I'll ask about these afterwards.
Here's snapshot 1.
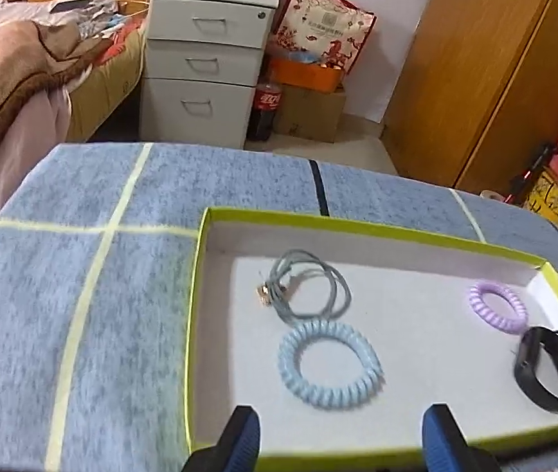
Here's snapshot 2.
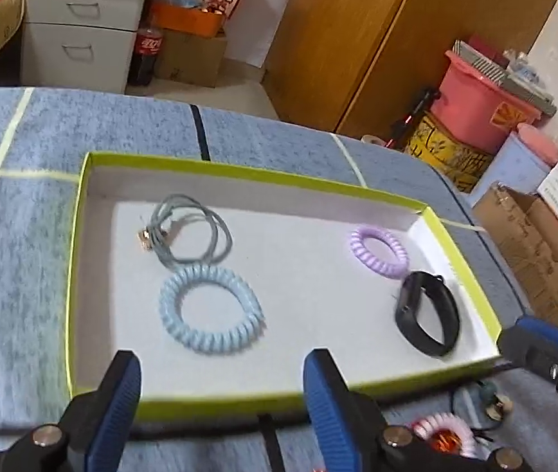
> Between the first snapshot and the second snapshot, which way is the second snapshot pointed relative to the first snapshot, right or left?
Right.
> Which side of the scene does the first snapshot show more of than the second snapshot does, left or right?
Left.
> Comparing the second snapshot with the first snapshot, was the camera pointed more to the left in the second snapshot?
No.
